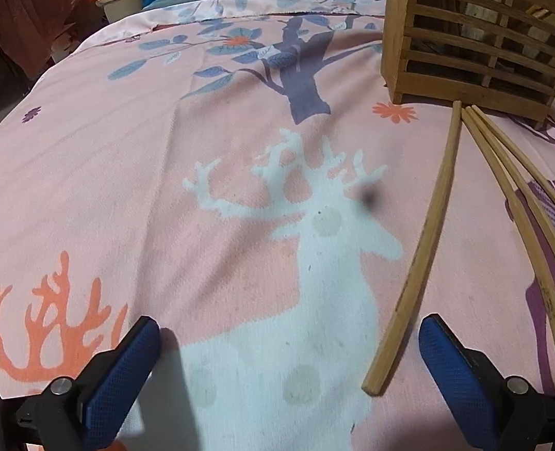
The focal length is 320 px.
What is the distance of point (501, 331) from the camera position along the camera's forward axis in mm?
103

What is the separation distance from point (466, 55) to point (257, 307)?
0.208m

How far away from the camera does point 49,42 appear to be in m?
1.130

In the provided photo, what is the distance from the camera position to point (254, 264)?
0.421 feet

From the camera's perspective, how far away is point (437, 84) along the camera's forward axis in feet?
0.607

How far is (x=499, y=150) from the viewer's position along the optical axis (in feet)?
0.538

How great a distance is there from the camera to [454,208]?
0.141 m

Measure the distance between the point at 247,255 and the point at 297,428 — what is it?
0.233 ft

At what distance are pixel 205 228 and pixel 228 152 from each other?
0.050 meters

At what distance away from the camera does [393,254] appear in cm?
12.8

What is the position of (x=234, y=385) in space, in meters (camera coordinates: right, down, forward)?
(-0.015, 0.055, 0.100)

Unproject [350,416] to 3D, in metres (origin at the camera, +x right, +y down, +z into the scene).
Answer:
(0.024, 0.065, 0.092)

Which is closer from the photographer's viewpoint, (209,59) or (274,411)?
(274,411)

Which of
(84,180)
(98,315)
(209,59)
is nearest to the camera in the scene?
(98,315)

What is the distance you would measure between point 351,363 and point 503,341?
67 millimetres

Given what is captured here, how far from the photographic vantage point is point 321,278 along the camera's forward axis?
0.405ft

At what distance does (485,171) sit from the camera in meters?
0.156

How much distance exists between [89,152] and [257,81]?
0.127 m

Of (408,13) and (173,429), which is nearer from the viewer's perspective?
(173,429)

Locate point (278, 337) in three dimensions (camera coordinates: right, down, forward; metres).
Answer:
(0.000, 0.040, 0.110)

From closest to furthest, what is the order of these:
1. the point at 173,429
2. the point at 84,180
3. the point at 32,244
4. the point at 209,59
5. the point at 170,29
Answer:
the point at 173,429
the point at 32,244
the point at 84,180
the point at 209,59
the point at 170,29

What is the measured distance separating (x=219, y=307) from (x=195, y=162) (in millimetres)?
83

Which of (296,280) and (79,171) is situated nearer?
(296,280)
